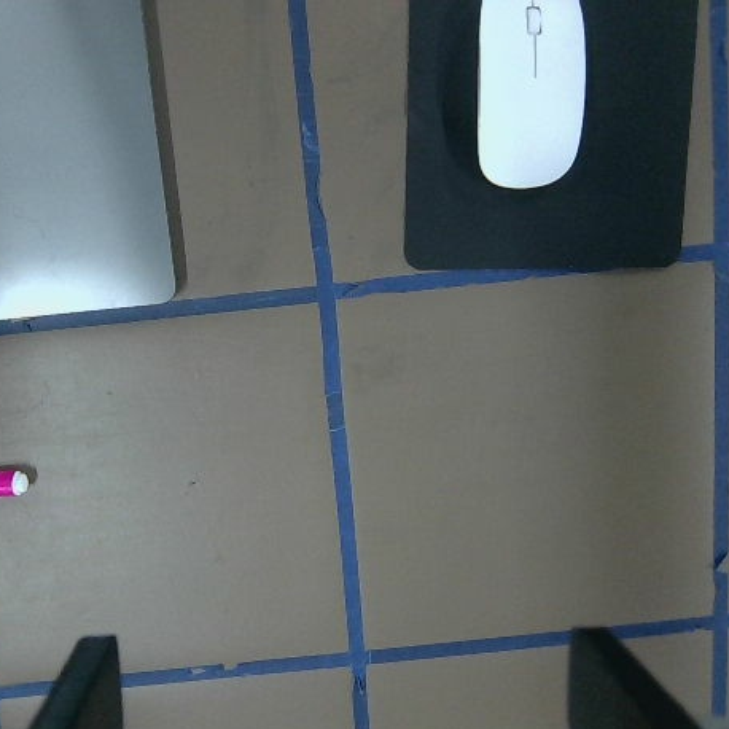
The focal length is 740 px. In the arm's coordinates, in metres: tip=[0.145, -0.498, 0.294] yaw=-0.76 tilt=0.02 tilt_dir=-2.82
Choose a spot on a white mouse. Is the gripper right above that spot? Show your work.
White mouse: pixel (530, 38)
Spot straight below the gripper: (311, 422)
Error right in the image: about 0.122 m
Error up in the image: about 0.217 m
Image right, in the arm's axes = (cos(yaw), sin(yaw)) = (cos(-0.76), sin(-0.76)) = (0.725, -0.689)
Image up, in the arm's axes = (-sin(yaw), cos(yaw)) = (0.689, 0.725)
Move = error right * image right + error up * image up = 0.122 * (0.725, -0.689) + 0.217 * (0.689, 0.725) = (0.238, 0.073) m
New position = tip + move = (0.145, -0.498) + (0.238, 0.073) = (0.383, -0.425) m
Length of the move = sqrt(0.238^2 + 0.073^2) = 0.249 m
Lined up (within 0.02 m)? 0.249 >= 0.02, so no
